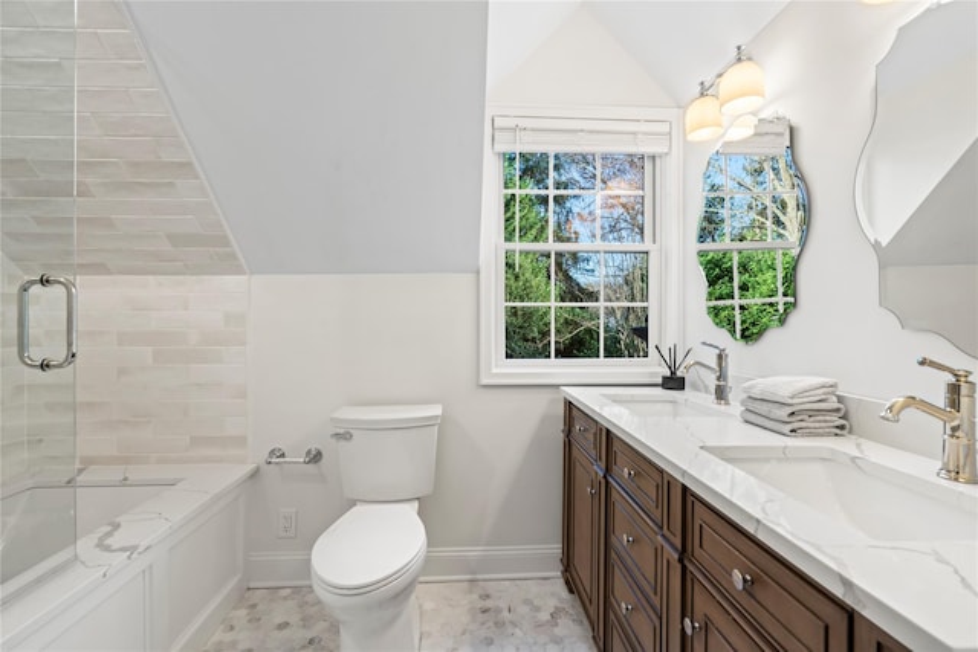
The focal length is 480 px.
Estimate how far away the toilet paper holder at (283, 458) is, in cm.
216.0
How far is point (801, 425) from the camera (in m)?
1.25
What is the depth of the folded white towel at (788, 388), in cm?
127.6
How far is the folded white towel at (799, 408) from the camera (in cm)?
126.4
